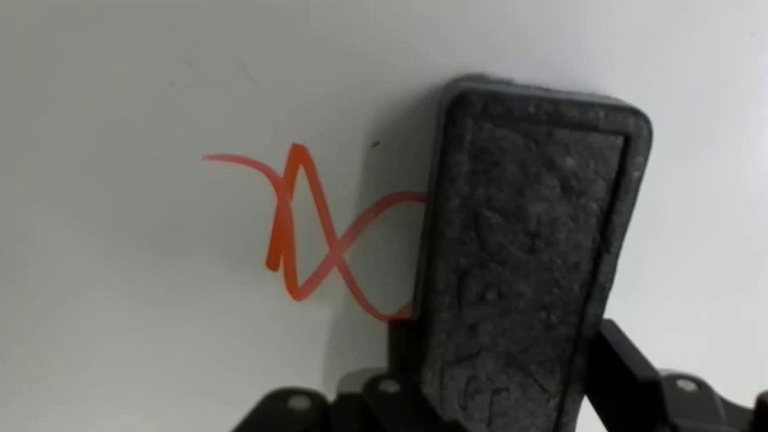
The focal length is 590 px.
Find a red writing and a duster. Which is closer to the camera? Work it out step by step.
Red writing: at (337, 253), depth ≈ 20.3 cm
Duster: at (527, 240), depth ≈ 15.2 cm
Depths: 15.2 < 20.3
Answer: duster
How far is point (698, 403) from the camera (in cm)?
11.8
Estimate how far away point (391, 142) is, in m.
0.186
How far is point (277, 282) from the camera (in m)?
0.208
